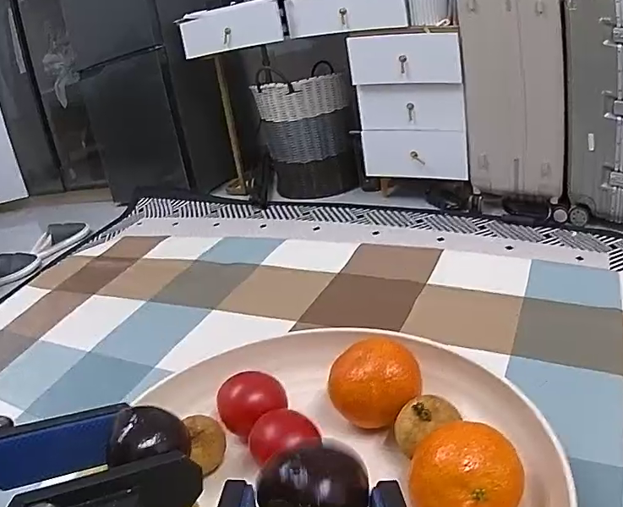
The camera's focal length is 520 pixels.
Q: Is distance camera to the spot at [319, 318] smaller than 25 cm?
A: no
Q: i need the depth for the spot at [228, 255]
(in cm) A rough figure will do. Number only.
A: 44
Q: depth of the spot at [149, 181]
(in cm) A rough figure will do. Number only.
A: 220
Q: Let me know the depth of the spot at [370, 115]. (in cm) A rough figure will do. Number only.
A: 178
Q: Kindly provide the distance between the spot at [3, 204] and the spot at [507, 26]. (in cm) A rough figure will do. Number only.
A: 308
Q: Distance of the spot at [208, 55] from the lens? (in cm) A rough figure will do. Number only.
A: 185
